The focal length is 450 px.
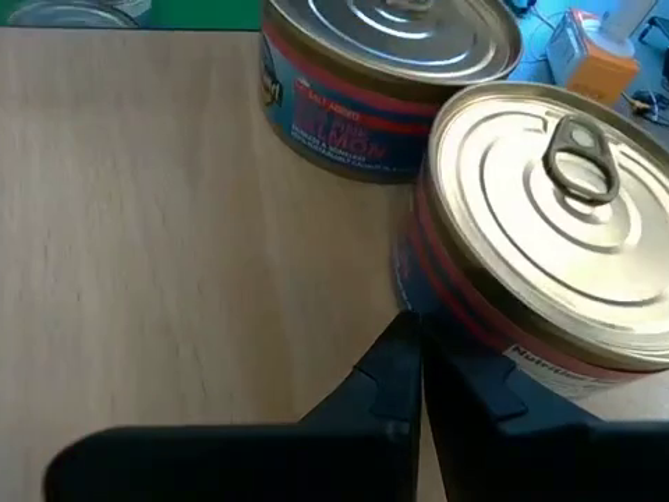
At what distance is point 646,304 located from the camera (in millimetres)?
93

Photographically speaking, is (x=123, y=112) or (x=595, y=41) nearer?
(x=123, y=112)

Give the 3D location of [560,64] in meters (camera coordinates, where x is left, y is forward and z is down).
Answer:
(-1.163, 2.195, -0.957)

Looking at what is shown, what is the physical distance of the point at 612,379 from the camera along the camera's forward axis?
9.4 cm

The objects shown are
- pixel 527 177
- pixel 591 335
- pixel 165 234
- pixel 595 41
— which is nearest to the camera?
pixel 591 335

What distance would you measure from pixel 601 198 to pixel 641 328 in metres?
0.03

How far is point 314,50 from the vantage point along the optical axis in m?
0.12

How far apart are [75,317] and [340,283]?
0.216 feet

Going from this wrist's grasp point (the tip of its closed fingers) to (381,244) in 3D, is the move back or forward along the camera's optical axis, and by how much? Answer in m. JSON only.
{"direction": "forward", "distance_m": 0.033}

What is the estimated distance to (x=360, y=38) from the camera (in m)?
0.12

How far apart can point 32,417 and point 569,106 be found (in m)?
0.15

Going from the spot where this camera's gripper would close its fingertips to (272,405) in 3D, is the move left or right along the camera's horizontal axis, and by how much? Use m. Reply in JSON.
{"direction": "left", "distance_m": 0.037}

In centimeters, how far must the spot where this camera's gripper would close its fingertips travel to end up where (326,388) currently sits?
3.0

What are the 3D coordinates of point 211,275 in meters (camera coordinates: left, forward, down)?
(0.033, 0.126, 0.007)

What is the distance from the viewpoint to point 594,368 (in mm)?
90

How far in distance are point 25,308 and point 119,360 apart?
2.5cm

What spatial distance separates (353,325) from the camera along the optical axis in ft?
0.41

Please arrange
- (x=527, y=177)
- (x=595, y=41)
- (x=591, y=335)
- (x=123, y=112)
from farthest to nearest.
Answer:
(x=595, y=41) > (x=123, y=112) > (x=527, y=177) > (x=591, y=335)

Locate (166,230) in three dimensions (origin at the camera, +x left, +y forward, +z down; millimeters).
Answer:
(46, 131, -6)

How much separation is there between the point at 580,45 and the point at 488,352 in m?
2.53

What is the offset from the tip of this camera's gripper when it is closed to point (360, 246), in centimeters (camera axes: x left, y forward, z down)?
(1.4, 3.1, -2.0)

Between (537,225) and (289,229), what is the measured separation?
71 millimetres

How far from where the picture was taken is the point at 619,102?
2238 mm

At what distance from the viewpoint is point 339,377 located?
0.12 metres

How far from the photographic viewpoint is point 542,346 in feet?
0.29

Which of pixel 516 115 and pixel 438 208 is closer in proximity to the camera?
pixel 438 208

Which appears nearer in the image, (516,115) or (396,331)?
(396,331)
